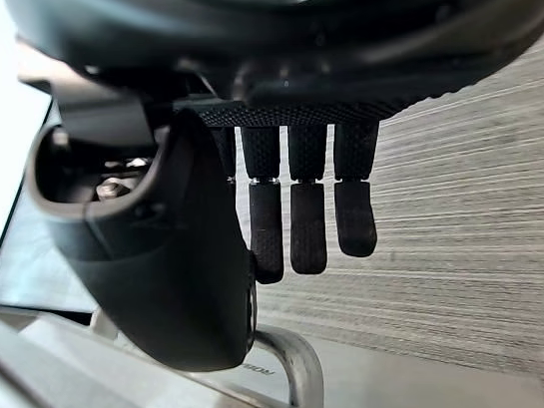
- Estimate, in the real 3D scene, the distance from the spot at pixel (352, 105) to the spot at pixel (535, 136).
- 663 millimetres
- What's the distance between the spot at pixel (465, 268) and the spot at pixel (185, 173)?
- 617 millimetres
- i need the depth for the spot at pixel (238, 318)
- 79 millimetres
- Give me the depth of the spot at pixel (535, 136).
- 540 millimetres
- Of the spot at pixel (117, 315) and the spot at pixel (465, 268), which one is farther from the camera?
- The spot at pixel (465, 268)
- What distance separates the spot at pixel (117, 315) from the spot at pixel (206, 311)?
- 18 millimetres
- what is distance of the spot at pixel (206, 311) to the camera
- 63 millimetres
